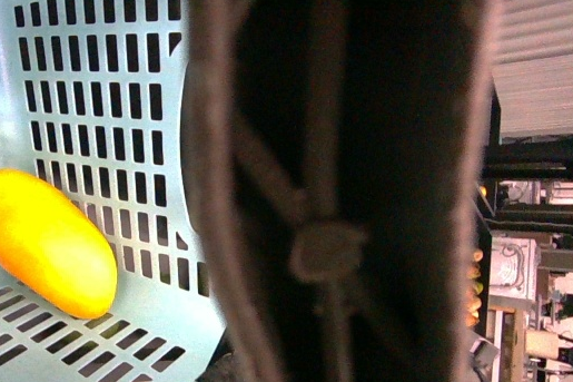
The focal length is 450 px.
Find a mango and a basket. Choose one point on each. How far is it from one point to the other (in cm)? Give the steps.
Mango: at (45, 243), depth ~ 27.3 cm
Basket: at (92, 84), depth ~ 28.0 cm
Difference across the image ~ 10.4 cm
Depth difference = 28.0 - 27.3 = 0.7 cm
Straight-line distance = sqrt(difference across the image**2 + depth difference**2) = sqrt(10.4**2 + 0.7**2) = 10.4 cm
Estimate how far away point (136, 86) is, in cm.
26.0
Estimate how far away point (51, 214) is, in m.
0.283
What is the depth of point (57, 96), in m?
0.291
